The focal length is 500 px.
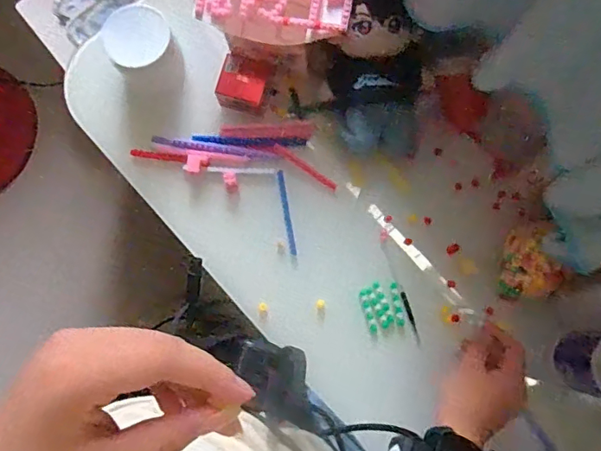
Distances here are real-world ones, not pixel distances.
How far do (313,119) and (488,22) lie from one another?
8.39 inches

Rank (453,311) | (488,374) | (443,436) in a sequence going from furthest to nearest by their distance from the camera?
(453,311), (488,374), (443,436)

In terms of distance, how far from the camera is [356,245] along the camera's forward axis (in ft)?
1.93

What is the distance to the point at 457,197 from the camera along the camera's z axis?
569 mm

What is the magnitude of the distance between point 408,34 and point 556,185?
0.22 metres

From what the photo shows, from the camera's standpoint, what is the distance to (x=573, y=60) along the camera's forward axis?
475mm

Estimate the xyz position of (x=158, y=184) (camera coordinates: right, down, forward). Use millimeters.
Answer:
(-172, -50, 609)

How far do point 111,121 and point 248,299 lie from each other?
0.873 feet

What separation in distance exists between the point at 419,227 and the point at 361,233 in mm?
69

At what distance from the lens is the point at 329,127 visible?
1.928 ft

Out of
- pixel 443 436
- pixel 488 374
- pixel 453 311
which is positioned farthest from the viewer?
pixel 453 311

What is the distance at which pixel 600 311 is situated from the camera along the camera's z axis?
1.572 feet

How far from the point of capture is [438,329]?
562 mm

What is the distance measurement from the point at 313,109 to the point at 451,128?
0.526ft

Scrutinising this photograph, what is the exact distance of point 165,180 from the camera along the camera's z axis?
612 millimetres

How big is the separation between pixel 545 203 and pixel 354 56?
255 millimetres

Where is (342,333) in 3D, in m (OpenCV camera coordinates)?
(0.048, 0.122, 0.572)

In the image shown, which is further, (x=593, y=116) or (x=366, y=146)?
(x=366, y=146)

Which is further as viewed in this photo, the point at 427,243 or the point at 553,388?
the point at 427,243

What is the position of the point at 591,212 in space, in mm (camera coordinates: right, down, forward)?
(281, -12, 483)

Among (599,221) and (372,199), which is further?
(372,199)

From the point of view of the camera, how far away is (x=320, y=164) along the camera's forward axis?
59.3cm

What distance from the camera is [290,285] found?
585mm
